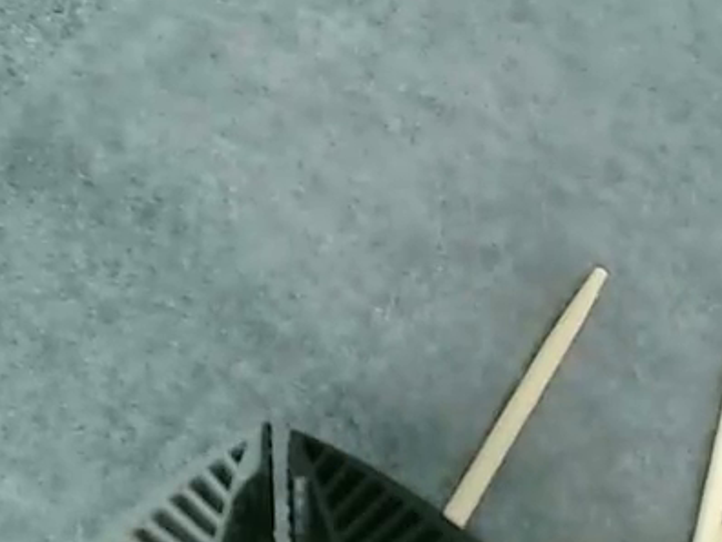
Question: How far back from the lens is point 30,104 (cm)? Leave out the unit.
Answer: 19.1

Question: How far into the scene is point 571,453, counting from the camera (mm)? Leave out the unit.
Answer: 210

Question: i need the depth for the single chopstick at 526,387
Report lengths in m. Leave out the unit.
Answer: 0.209

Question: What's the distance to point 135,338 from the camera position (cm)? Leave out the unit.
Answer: 18.6

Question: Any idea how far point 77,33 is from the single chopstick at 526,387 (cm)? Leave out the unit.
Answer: 13.9

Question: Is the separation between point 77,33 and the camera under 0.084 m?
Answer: no

